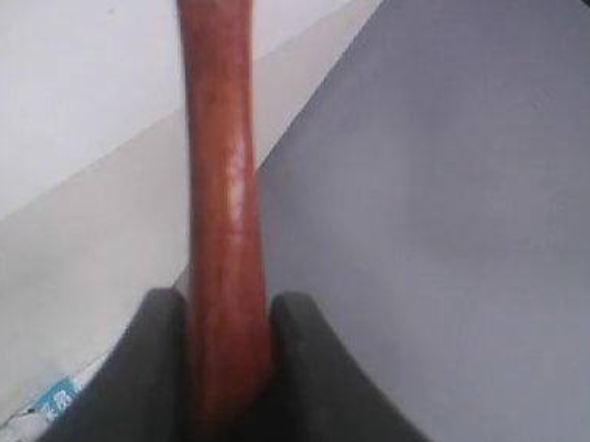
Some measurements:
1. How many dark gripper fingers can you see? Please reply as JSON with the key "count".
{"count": 2}
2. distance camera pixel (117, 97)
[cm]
Pixel (117, 97) lies at roughly 39 cm from the camera.
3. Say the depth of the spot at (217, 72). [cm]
Along the camera's viewing axis, the spot at (217, 72) is 10 cm out.
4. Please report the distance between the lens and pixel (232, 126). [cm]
In camera coordinates, pixel (232, 126) has a depth of 10 cm.
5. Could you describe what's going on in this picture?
A long, reddish-brown object stands between two dark, blurry gripper fingers at the bottom of the view. Behind it are a plain grey surface and a pale whitish area, meeting along a diagonal edge. A small teal and white item is partly visible in the lower left corner.
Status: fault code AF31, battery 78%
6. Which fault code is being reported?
The fault code is AF31.
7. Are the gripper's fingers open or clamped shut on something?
Closed around something
